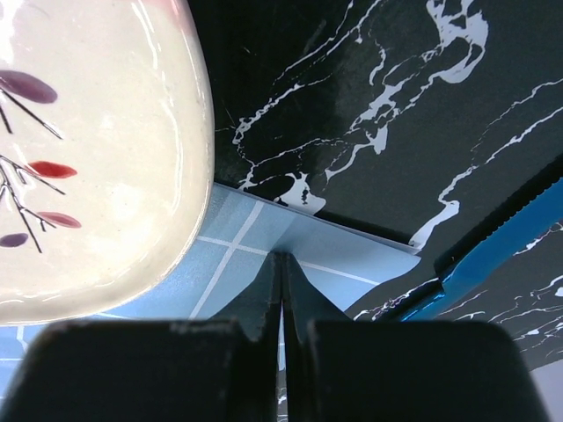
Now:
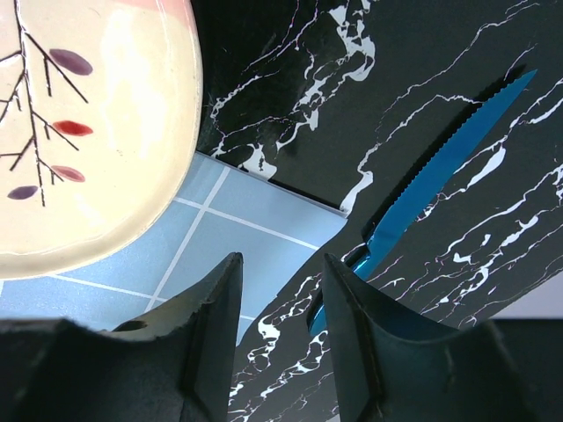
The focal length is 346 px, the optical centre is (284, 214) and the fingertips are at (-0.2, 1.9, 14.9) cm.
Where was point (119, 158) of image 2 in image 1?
[116, 201]
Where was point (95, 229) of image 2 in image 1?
[105, 273]
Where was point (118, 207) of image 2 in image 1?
[127, 253]
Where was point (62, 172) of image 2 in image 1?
[52, 219]
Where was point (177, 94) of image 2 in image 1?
[177, 124]
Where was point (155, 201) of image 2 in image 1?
[170, 246]
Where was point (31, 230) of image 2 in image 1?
[34, 275]
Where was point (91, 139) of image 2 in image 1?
[77, 181]
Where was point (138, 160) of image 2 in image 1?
[141, 203]
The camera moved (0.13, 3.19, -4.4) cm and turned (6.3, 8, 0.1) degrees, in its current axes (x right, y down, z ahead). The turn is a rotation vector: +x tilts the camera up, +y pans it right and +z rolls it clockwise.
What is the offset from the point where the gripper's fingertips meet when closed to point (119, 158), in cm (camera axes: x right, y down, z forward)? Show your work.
Match in image 1: (116, 201)
Lens distortion: small
Without the rotation = (116, 201) rotated by (-6.3, -8, -0.1) degrees = (51, 240)
Disparity in y = 240 - 158 = 82 px
Pixels from centre = 240 - 214 = 26 px
Depth = (focal length × move down - pixels from centre × move ahead) / disparity = (346 × 3.19 - 26 × (-4.4)) / 82 = (1103.74 - (-114.4)) / 82 = 1218.14 / 82 = 14.9 cm
Right of the camera = (x - centre x) × depth / focal length = (119 - 284) × 14.9 / 346 = -7.1 cm
Down from the camera = (y - centre y) × depth / focal length = (158 - 214) × 14.9 / 346 = -2.4 cm
From the fingertips = (right, down, depth) - fingertips = (-7.1, -2.4, 14.9) - (-0.2, 1.9, 14.9) = (-6.9, -4.3, 0.0) cm
Between the fingers? no
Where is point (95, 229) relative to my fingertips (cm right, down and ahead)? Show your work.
Match in image 1: (105, 273)
Lens distortion: small
Without the rotation = (105, 273) rotated by (-6.3, -8, -0.1) degrees = (33, 321)
Disparity in y = 321 - 229 = 92 px
Pixels from centre = 321 - 214 = 107 px
Depth = (focal length × move down - pixels from centre × move ahead) / disparity = (346 × 3.19 - 107 × (-4.4)) / 92 = (1103.74 - (-470.8)) / 92 = 1574.54 / 92 = 17.1 cm
Right of the camera ≈ -9.5 cm
Down from the camera ≈ 0.7 cm
From the fingertips = (right, down, depth) - fingertips = (-9.5, 0.7, 17.1) - (-0.2, 1.9, 14.9) = (-9.3, -1.2, 2.2) cm
Between the fingers? no
